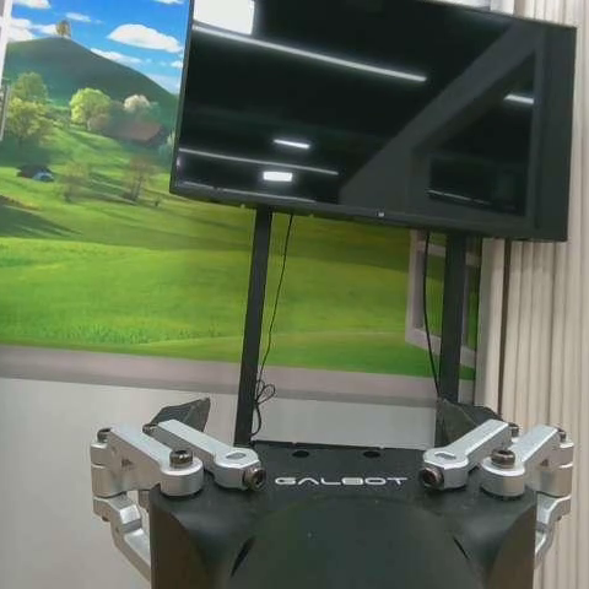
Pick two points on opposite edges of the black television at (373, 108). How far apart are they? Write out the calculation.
True size ≈ 94.4 cm
Endpoints: (183, 87), (571, 130)
Size in the image = √((571 − 183)² + (130 − 87)²) = 390 px
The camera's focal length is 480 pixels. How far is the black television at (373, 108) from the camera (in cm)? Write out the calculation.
Depth = focal length × true size / size in the image = 480 × 94.4 / 390 = 116.2 cm
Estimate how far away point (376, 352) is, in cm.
134.1
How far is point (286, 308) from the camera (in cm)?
132.4
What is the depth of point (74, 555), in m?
1.22
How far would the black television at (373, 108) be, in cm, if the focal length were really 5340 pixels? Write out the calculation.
Depth = focal length × true size / size in the image = 5340 × 94.4 / 390 = 1292.6 cm
